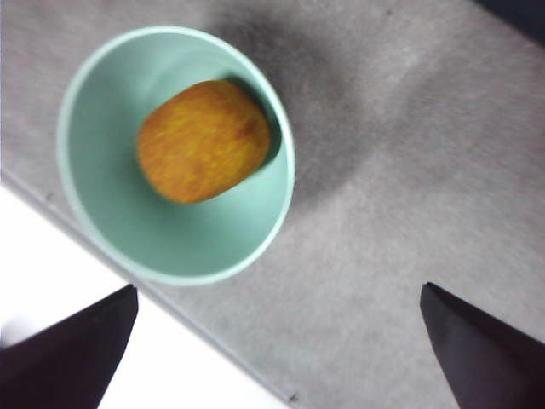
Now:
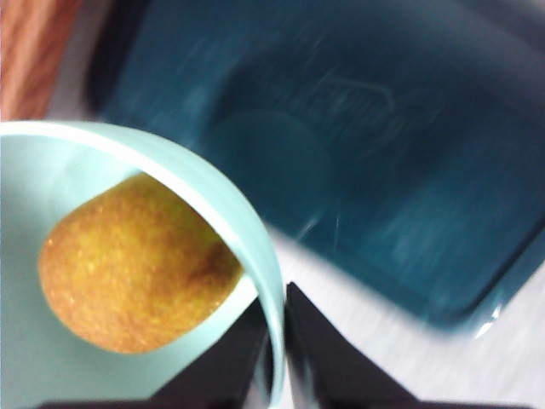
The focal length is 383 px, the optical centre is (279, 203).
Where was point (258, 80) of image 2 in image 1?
out of view
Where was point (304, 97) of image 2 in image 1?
out of view
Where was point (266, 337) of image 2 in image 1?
on the gripper
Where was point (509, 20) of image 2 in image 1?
out of view
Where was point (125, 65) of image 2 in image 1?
out of view
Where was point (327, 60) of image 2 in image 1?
out of view
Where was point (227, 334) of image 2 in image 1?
on the gripper
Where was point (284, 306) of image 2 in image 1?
on the gripper
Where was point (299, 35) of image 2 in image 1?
out of view
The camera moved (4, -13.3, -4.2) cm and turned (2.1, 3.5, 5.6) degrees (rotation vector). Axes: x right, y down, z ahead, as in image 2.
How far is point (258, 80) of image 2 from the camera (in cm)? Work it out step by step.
In image 1: out of view, so can't triangulate
Depth: about 21.1 cm
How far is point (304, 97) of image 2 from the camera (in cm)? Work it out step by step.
In image 1: out of view, so can't triangulate
Depth: about 20.9 cm
